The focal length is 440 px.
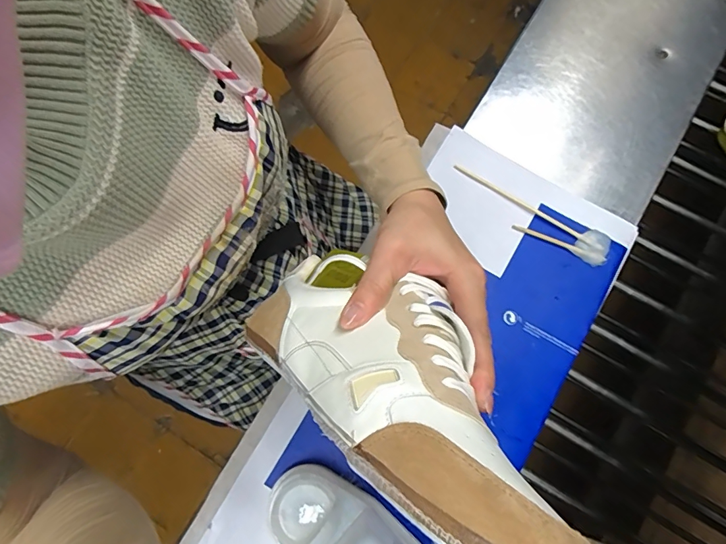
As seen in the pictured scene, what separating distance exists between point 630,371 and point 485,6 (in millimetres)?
1304

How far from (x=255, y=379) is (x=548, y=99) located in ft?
1.66

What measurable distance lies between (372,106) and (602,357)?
0.67 metres

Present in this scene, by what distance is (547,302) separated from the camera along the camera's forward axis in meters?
0.49

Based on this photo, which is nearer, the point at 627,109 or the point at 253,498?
the point at 253,498

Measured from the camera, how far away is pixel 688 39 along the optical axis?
0.57 metres

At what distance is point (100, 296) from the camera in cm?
23.4

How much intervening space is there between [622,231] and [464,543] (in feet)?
1.54

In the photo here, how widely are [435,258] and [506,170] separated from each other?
0.972 feet

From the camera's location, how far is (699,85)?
0.55 m

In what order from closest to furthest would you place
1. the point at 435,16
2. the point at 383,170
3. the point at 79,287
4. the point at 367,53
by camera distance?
the point at 79,287 → the point at 383,170 → the point at 367,53 → the point at 435,16

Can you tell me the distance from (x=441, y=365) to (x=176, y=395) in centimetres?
39.5

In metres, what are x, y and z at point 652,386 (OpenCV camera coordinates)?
(0.490, 0.195, 0.737)

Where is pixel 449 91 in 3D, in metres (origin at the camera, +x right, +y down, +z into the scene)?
(0.294, -0.613, 1.475)

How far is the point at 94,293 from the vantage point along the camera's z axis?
9.10 inches

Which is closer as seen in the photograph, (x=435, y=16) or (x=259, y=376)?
(x=259, y=376)

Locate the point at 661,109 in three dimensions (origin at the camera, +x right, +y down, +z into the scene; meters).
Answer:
(0.373, -0.203, 0.543)

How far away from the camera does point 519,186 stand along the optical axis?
1.680 feet

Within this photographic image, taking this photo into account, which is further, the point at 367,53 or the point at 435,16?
the point at 435,16

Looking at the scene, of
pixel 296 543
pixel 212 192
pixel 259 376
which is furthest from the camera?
pixel 259 376

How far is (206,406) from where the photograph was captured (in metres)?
0.52

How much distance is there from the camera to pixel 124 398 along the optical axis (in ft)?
4.04

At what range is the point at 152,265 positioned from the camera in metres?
0.25
